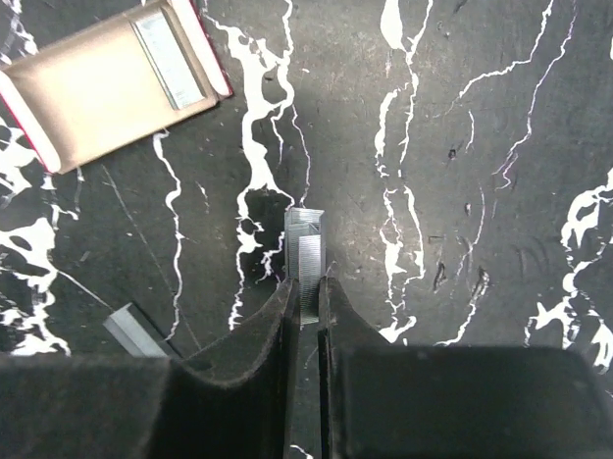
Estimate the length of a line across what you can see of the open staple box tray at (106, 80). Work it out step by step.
Actual span ≈ 7.5 cm
Opposite edges: (18, 125), (208, 40)
Span in the image = √((208 - 18)² + (125 - 40)²) = 208 px
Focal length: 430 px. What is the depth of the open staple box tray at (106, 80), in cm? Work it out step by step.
Depth = focal length × actual span / span in the image = 430 × 7.5 / 208 = 15.5 cm
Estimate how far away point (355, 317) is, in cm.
10.4
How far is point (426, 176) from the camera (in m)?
0.18
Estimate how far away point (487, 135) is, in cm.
18.3
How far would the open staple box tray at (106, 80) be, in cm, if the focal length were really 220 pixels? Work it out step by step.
Depth = focal length × actual span / span in the image = 220 × 7.5 / 208 = 7.9 cm
